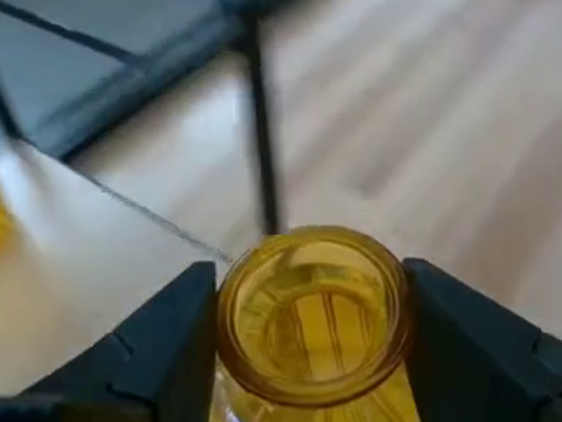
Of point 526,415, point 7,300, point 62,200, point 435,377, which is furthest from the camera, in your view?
point 62,200

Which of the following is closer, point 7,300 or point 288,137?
point 7,300

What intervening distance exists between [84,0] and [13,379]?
2.77 m

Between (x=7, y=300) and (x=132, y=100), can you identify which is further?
(x=132, y=100)

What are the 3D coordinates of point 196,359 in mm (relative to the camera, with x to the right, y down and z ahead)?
(-12, 22, 83)

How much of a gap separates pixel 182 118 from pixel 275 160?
243 millimetres

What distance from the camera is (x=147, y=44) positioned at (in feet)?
7.50

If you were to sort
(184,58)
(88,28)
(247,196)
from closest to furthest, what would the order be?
(247,196) < (184,58) < (88,28)

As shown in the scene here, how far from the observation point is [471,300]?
8.8 cm

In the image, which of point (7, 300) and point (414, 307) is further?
point (7, 300)

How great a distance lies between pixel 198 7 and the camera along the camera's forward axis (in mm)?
2476

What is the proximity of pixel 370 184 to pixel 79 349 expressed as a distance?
0.19m

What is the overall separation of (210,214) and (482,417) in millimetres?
273

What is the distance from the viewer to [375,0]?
51.0cm

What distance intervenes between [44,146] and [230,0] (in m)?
0.27

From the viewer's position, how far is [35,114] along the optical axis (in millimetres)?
2001

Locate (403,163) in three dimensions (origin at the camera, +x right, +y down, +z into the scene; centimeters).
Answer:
(7.6, -3.0, 35.6)

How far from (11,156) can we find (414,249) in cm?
23.2

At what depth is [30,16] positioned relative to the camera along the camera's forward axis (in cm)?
254.9

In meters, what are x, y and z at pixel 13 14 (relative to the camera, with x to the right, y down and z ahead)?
(-1.266, -0.926, 2.596)

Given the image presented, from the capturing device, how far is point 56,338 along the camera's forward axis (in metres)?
0.23

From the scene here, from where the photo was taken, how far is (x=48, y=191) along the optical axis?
297 millimetres

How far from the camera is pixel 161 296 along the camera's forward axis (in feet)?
0.28
